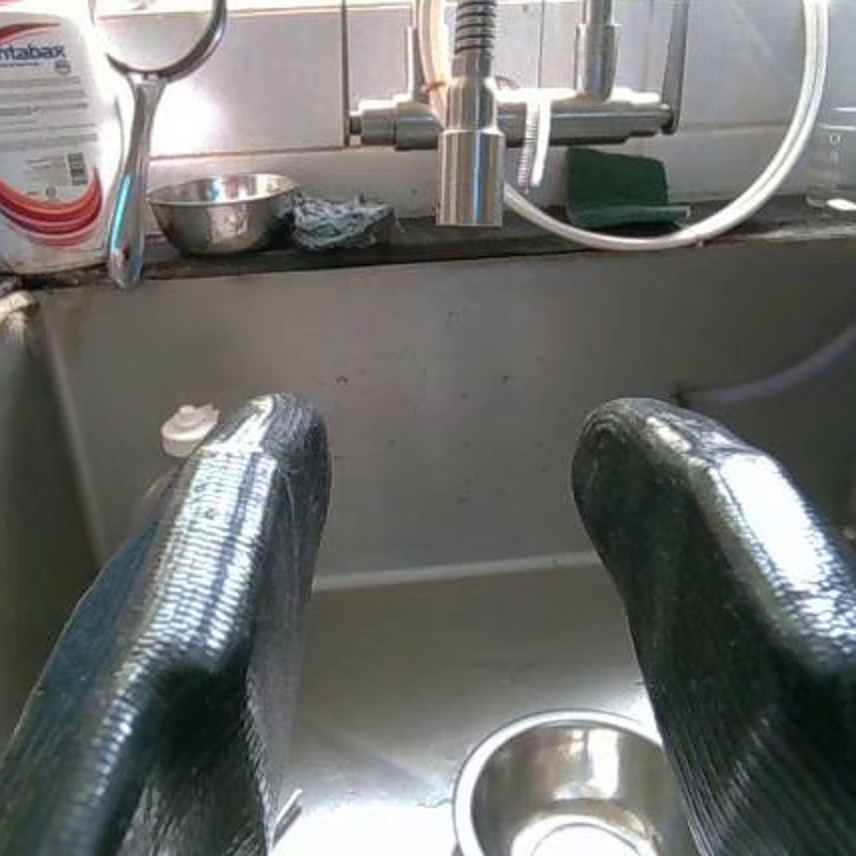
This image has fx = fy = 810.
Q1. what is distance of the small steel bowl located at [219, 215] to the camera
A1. Along the camera's viewing axis, the small steel bowl located at [219, 215] is 17.2 inches out.

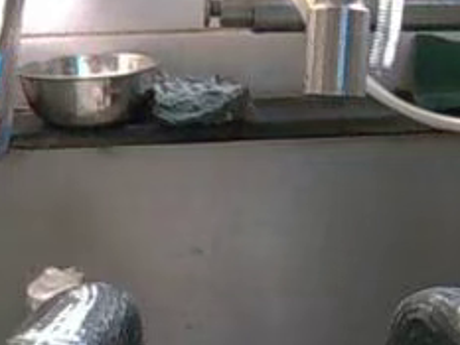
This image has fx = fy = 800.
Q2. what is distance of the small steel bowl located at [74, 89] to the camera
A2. Along the camera's viewing axis, the small steel bowl located at [74, 89] is 17.8 inches out.

